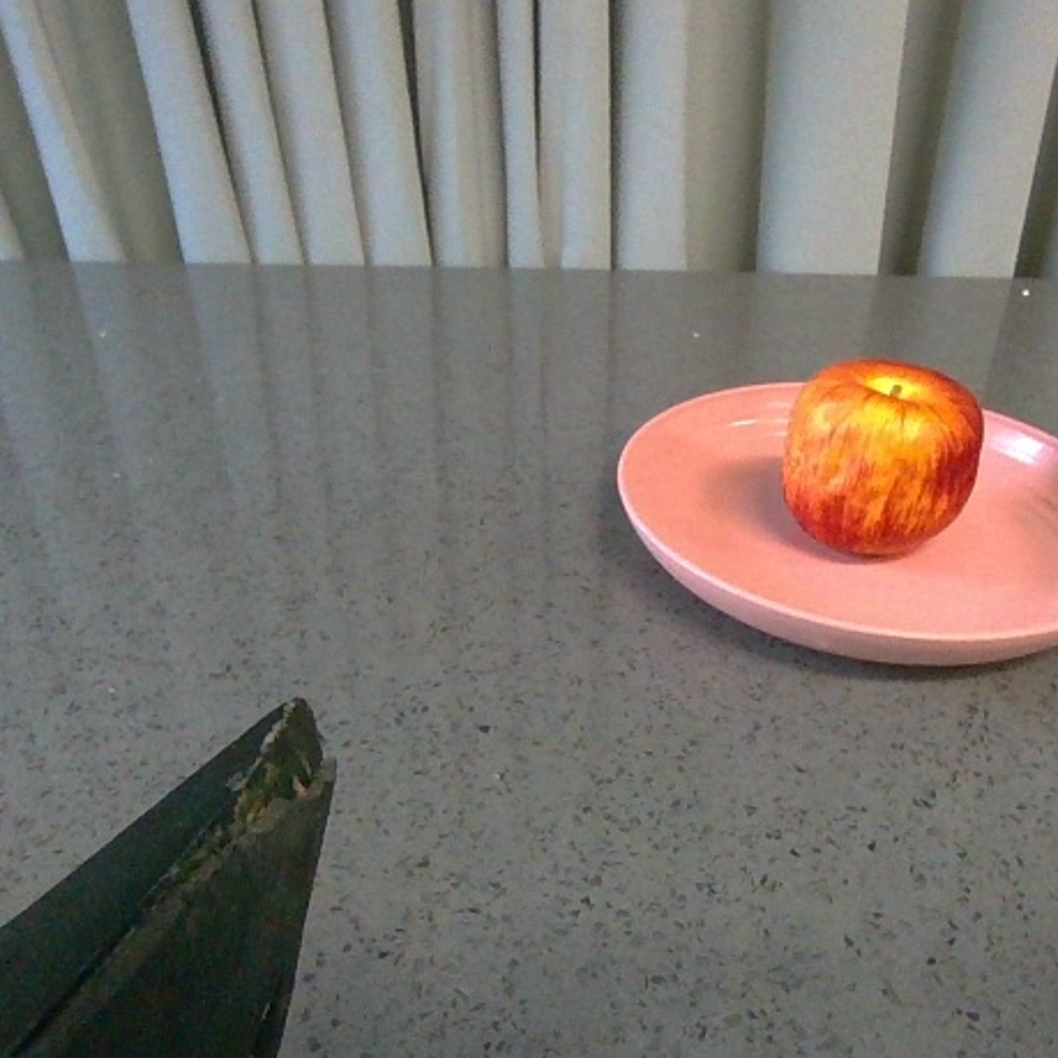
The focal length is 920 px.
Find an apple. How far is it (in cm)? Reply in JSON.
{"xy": [881, 448], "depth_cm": 30.7}
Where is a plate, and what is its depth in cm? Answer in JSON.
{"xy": [1047, 552], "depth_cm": 34.9}
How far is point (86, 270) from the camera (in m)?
0.70
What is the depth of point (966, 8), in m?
0.63
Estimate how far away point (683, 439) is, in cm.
39.7
